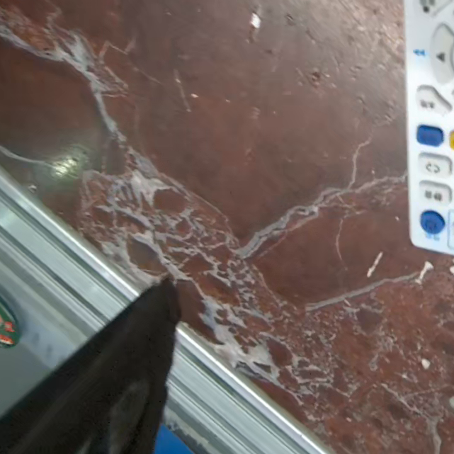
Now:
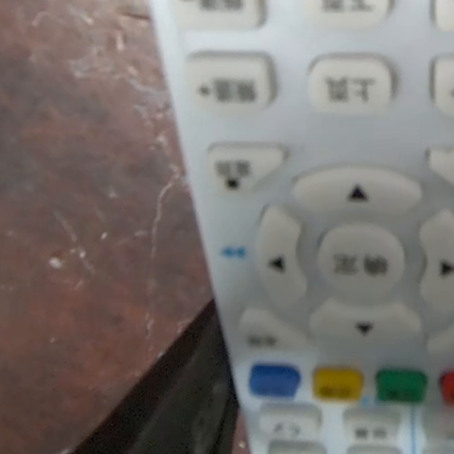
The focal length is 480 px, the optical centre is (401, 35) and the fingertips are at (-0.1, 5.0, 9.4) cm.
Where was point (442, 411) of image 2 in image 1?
out of view
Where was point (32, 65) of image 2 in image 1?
out of view
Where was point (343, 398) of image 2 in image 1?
out of view
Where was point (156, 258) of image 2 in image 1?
[367, 83]
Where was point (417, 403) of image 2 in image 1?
out of view
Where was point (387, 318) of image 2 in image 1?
out of view
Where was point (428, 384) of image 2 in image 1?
out of view
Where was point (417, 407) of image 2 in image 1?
out of view
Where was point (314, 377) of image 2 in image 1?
[451, 135]
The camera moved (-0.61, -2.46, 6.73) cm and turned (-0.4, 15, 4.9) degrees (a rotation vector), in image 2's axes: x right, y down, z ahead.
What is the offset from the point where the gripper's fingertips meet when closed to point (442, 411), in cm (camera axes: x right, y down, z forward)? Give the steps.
Match in image 1: out of view, so can't triangulate
Depth: about 8.1 cm
Right of the camera: about 0.7 cm
Down from the camera: about 5.9 cm
Offset = (right, down, depth) - fingertips = (0.7, 5.9, 8.1) - (-0.1, 5.0, 9.4) = (0.8, 0.9, -1.3) cm
Would the fingertips close on that exact spot? yes
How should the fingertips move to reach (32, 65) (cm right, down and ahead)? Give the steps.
Match in image 1: out of view, so can't triangulate
Depth: about 8.2 cm
Right of the camera = (x - centre x) * depth / focal length = (32 - 401) * 8.2 / 480 = -6.3 cm
Down from the camera = (y - centre y) * depth / focal length = (65 - 35) * 8.2 / 480 = 0.5 cm
Offset = (right, down, depth) - fingertips = (-6.3, 0.5, 8.2) - (-0.1, 5.0, 9.4) = (-6.2, -4.5, -1.2) cm
Would the fingertips close on that exact spot? no
